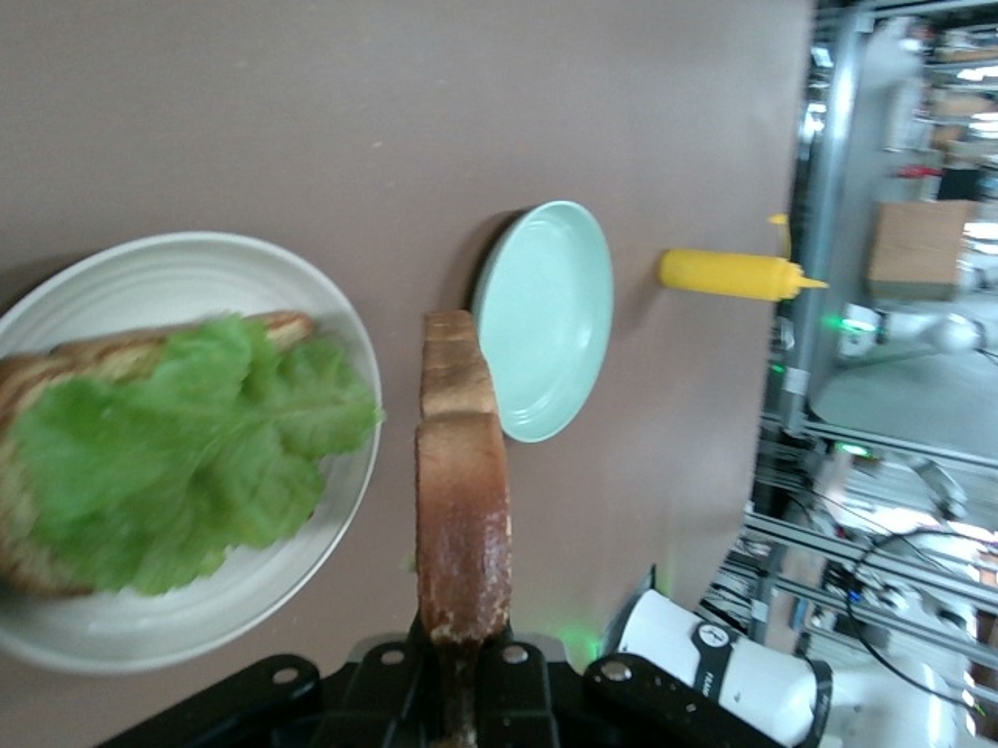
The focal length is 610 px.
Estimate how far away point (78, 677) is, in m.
0.273
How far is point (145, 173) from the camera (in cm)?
25.7
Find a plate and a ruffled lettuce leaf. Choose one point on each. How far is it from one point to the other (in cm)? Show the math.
Plate: pixel (541, 307), depth: about 52.3 cm
Ruffled lettuce leaf: pixel (178, 466), depth: about 24.9 cm
Difference across the image: about 19.5 cm
Depth difference = 52.3 - 24.9 = 27.4 cm
Total distance = sqrt(difference across the image^2 + depth difference^2) = sqrt(19.5^2 + 27.4^2) = 33.6 cm
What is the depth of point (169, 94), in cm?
25.8
